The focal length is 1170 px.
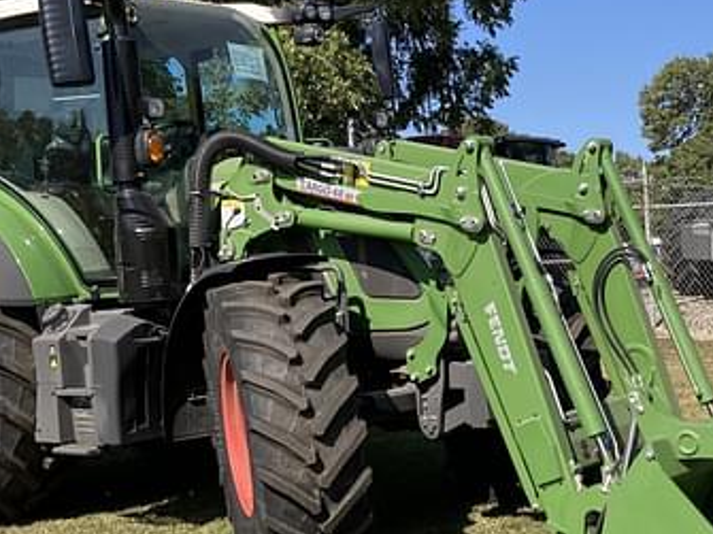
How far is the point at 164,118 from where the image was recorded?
5.62 meters

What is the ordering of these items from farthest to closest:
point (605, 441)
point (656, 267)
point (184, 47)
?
point (184, 47)
point (656, 267)
point (605, 441)

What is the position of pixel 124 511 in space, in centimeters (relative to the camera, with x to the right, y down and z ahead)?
(-117, 124, 591)

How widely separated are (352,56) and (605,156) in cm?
827

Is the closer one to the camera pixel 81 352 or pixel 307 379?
pixel 307 379

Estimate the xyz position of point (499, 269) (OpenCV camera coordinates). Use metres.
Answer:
(0.52, 0.01, 4.28)

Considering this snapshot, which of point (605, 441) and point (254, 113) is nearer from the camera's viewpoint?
point (605, 441)

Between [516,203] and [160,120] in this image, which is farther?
[160,120]

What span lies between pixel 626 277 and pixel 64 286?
2.67 m

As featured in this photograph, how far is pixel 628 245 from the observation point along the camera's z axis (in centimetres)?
482

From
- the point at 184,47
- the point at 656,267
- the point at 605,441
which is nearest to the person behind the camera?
the point at 605,441

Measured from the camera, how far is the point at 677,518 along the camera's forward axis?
3458mm

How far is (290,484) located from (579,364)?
3.78 feet

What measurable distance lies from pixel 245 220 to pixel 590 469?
1.87 m

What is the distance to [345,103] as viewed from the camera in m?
12.6

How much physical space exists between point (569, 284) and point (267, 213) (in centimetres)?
131

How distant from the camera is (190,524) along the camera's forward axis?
5.53 metres

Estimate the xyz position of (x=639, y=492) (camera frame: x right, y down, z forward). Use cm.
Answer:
(88, 70, 356)

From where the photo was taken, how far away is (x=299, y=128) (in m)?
6.12

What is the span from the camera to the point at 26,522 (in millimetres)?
5768

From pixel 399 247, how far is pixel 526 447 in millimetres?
1121

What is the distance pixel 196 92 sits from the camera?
19.0 feet

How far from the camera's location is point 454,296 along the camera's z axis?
14.9 ft
